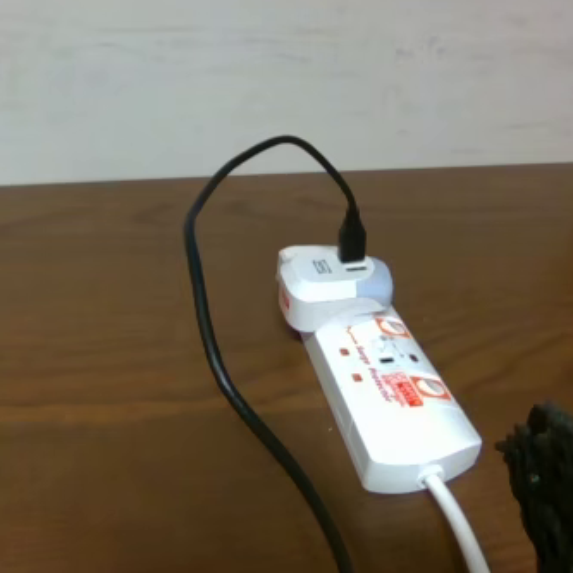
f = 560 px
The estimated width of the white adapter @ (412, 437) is 62 millimeters.
